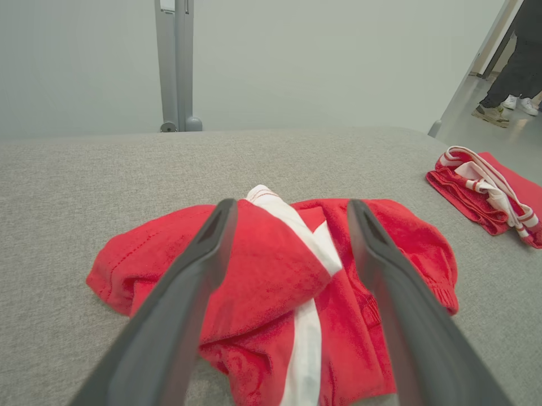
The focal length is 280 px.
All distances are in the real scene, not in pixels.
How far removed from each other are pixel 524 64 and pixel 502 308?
101.35 inches

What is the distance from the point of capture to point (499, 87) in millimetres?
2032

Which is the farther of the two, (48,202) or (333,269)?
(48,202)

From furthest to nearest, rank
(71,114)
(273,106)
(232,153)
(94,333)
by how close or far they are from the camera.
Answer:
1. (273,106)
2. (71,114)
3. (232,153)
4. (94,333)

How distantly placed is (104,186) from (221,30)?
484 mm

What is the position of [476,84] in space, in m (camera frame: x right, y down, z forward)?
(2.643, -1.527, 3.302)

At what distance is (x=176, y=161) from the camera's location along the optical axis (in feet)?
1.057

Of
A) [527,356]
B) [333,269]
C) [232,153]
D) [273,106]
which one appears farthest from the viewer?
[273,106]

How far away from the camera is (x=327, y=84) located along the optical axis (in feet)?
2.552

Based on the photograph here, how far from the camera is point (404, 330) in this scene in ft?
0.199

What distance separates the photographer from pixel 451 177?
36.6 cm

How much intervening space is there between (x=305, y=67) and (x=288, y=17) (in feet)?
0.431

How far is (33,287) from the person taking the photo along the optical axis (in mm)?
186

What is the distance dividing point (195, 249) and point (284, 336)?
0.277 ft

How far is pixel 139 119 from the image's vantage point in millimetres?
638

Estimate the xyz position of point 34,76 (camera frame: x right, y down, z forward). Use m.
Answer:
(-0.443, -0.238, 0.509)

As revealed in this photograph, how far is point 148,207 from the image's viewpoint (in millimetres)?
255

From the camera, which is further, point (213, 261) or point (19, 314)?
point (19, 314)

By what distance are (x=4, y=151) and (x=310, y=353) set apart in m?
0.376

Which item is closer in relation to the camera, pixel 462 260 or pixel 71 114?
pixel 462 260

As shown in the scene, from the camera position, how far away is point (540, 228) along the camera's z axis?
30.2 centimetres

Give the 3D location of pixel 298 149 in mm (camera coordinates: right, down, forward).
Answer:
(41, -79, 401)

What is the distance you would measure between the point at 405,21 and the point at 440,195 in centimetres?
63.8
